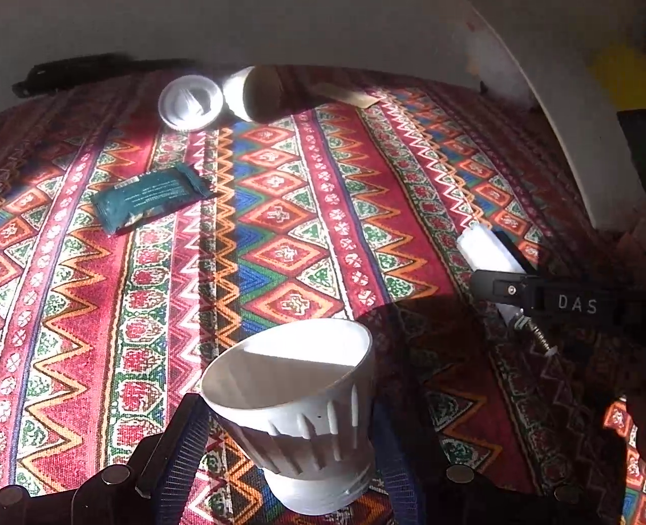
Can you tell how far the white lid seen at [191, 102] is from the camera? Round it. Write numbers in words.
Thirty-three centimetres.
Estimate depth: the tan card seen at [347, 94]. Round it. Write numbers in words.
Forty-five centimetres.
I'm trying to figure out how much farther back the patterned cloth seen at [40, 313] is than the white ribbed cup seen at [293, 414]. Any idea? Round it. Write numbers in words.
Ten centimetres.
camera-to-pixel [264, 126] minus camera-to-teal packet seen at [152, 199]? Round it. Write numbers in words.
Eleven centimetres.
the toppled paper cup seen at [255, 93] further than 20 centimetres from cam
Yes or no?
Yes.
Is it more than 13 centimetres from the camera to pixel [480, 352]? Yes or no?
Yes.
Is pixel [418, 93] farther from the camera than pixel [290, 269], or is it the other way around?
Pixel [418, 93].
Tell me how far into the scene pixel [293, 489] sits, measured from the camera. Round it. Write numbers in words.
Twelve centimetres.
